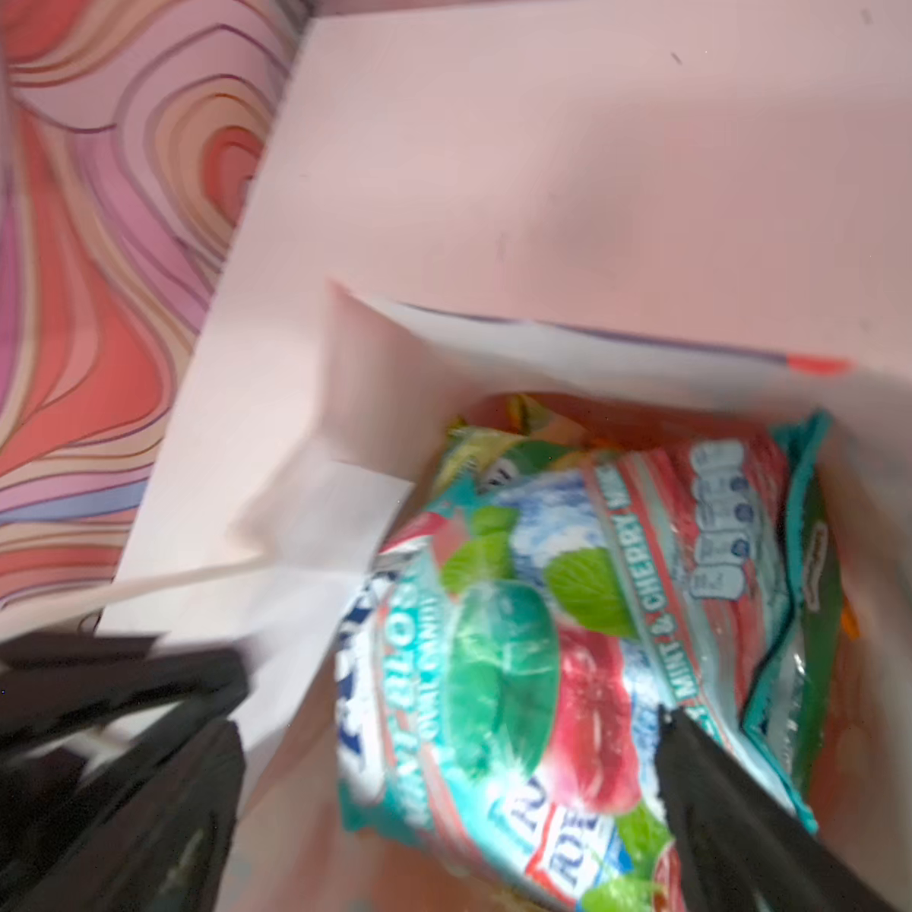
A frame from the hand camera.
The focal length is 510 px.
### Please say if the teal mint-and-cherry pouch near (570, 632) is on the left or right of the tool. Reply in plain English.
To bring the tool in line with the teal mint-and-cherry pouch near (570, 632), nudge it right.

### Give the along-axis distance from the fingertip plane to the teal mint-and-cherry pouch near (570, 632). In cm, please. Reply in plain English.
Along the tool axis, the teal mint-and-cherry pouch near (570, 632) sits beyond the tool tip by 3cm.

